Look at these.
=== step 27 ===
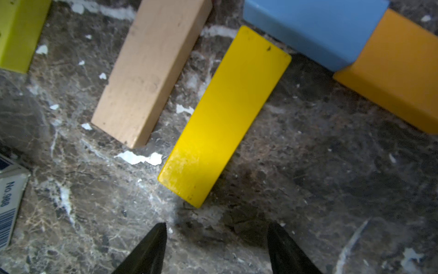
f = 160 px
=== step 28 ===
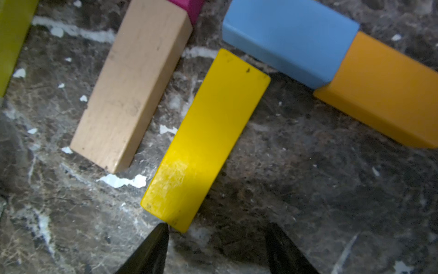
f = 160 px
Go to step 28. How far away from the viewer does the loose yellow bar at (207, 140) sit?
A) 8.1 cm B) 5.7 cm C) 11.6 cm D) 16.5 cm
A
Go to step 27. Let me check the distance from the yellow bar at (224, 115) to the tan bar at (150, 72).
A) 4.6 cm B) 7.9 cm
A
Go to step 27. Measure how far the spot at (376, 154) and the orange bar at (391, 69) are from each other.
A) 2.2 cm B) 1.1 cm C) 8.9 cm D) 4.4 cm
D
